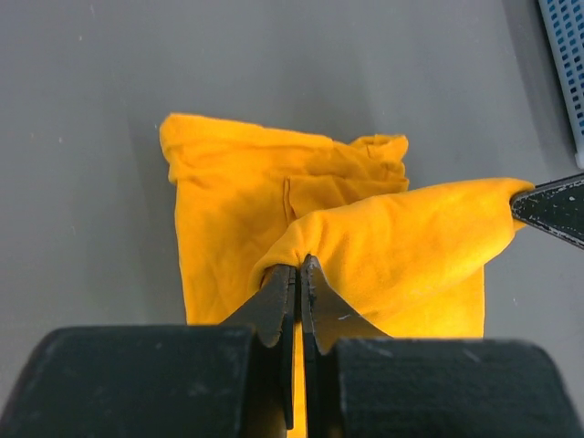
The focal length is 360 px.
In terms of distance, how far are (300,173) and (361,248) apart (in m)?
0.11

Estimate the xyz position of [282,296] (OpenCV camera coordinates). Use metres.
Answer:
(-0.004, 0.021, 0.099)

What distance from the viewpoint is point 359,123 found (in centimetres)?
31.7

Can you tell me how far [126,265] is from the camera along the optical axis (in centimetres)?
22.8

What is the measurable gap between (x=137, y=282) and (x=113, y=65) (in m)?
0.15

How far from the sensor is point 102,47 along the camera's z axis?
0.24 metres

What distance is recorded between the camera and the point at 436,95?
361 millimetres

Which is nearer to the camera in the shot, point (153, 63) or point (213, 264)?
point (213, 264)

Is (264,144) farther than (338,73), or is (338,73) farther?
(338,73)

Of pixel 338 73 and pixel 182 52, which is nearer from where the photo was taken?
pixel 182 52

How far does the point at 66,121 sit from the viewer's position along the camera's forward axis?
22.6 cm

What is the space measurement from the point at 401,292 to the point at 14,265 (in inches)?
8.55

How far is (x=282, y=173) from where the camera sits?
24.6cm

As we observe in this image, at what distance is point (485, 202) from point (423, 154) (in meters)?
0.16

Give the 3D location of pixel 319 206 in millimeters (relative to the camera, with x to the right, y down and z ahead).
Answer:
(17, -9, 258)

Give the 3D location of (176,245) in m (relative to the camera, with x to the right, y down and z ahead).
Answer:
(-0.081, 0.018, 0.241)

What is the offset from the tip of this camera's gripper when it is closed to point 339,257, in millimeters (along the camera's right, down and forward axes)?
(18, -2, 7)

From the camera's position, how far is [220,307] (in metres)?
0.22

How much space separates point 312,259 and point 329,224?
0.076 feet

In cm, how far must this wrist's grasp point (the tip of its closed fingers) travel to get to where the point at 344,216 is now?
3.1

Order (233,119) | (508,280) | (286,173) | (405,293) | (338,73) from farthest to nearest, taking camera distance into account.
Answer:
(508,280), (338,73), (233,119), (286,173), (405,293)

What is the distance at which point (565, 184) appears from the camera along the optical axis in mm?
179

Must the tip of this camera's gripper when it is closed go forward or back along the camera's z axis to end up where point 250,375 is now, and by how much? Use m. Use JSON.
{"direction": "back", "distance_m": 0.110}

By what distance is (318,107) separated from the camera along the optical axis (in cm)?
30.2

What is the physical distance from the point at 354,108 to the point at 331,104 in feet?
0.08

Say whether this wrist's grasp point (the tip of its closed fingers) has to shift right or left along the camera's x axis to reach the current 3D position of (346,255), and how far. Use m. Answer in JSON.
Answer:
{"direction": "right", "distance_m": 0.021}

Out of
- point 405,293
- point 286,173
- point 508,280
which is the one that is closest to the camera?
point 405,293
